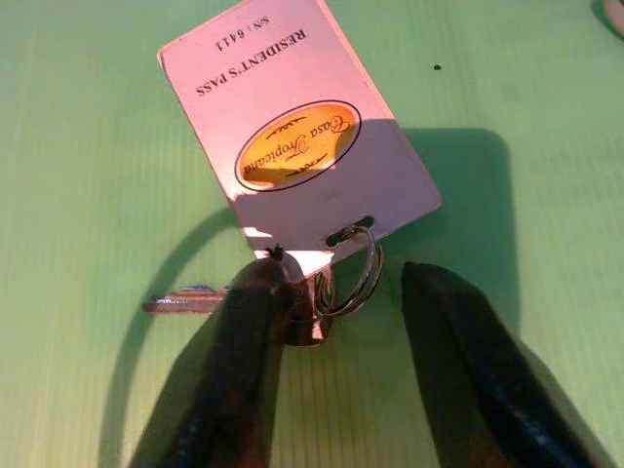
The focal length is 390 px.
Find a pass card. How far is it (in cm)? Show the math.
Location: (297, 136)
Edges: (214, 172), (373, 87)
Size in pixels = sqrt((373 - 214)^2 + (172 - 87)^2) = 180 px
Physical size: about 5.1 cm
Depth = focal length * physical size / size in pixels = 390 * 5.1 / 180 = 11.0 cm
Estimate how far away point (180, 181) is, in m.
0.12
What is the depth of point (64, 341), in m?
0.11
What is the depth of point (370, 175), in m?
0.10
